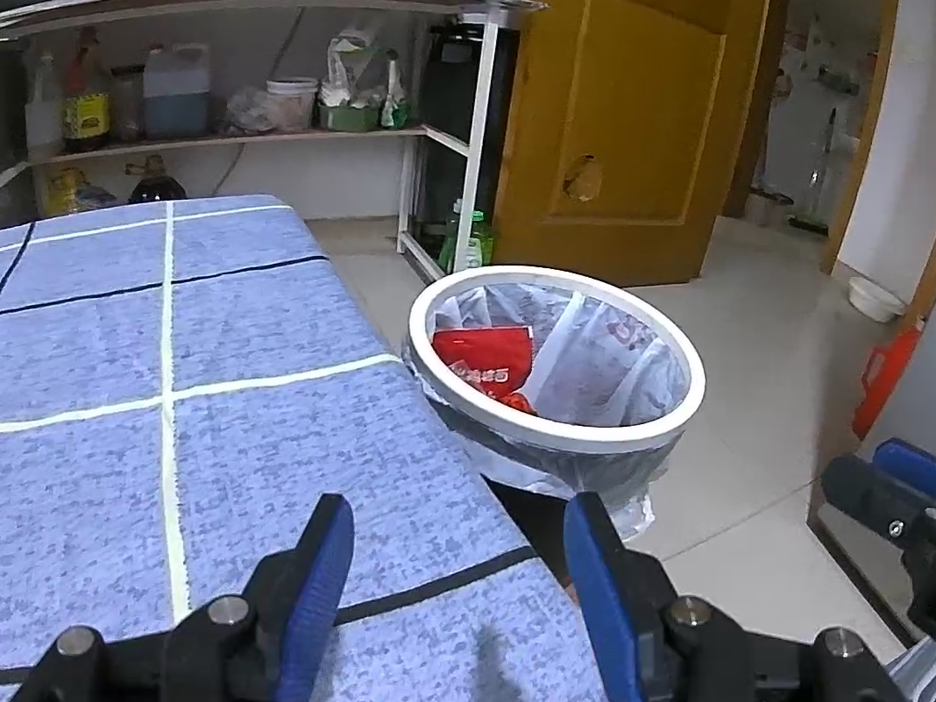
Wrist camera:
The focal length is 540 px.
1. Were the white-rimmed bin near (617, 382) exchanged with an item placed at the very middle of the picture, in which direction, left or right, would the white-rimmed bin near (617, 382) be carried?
left
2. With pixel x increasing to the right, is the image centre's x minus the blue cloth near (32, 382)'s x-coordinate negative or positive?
positive
